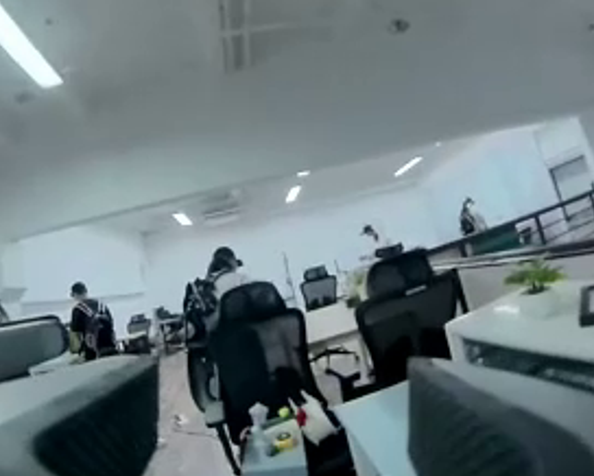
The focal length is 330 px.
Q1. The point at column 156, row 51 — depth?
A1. 2.64 m

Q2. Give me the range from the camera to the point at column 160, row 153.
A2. 3.04 m

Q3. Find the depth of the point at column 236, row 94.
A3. 3.20 m

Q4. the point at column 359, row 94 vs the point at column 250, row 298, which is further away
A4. the point at column 359, row 94

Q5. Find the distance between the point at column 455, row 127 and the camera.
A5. 3.55 m

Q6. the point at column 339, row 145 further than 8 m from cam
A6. nope

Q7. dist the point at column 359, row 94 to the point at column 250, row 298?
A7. 2.69 m

